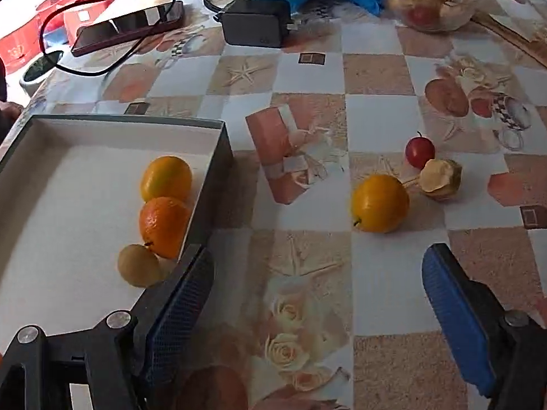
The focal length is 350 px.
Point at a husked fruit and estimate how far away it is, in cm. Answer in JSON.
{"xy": [441, 179], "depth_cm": 20.7}
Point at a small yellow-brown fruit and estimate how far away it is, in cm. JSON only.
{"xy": [138, 266], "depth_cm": 16.9}
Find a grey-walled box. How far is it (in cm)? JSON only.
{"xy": [45, 221], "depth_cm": 20.5}
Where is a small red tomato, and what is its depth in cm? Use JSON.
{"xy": [419, 152], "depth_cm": 22.9}
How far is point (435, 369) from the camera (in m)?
0.153
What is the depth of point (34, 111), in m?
0.288
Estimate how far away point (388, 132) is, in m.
0.263
